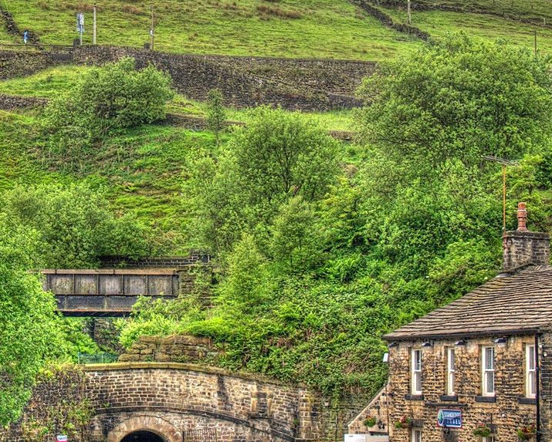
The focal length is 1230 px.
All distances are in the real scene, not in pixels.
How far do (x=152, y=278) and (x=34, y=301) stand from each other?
22967 mm

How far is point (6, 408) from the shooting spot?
110 feet

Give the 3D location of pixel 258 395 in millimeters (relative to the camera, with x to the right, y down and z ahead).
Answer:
(-626, 6132, 43437)

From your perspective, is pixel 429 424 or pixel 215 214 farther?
pixel 215 214

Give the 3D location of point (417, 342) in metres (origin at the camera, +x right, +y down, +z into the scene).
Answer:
(3.89, 3.36, 34.32)

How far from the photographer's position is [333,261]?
4874 cm

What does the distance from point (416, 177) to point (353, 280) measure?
478 centimetres

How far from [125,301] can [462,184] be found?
61.8ft

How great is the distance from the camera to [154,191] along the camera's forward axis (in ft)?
249

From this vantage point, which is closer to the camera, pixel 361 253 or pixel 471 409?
pixel 471 409

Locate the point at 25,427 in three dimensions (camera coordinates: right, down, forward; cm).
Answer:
(-823, 682, 4029)

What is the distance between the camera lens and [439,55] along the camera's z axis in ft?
165

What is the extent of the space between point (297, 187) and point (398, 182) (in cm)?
1017

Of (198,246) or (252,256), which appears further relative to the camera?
(198,246)

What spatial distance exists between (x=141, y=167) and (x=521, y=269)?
4600cm

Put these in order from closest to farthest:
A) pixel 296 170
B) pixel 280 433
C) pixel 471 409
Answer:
pixel 471 409 < pixel 280 433 < pixel 296 170

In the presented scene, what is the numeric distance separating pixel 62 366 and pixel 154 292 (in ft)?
50.1

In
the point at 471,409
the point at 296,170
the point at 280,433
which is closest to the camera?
the point at 471,409

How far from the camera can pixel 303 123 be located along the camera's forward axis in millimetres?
59424

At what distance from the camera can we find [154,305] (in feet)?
178

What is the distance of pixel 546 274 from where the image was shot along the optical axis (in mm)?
33904

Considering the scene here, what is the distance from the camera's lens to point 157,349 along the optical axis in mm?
45226

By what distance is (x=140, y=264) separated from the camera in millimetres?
62040
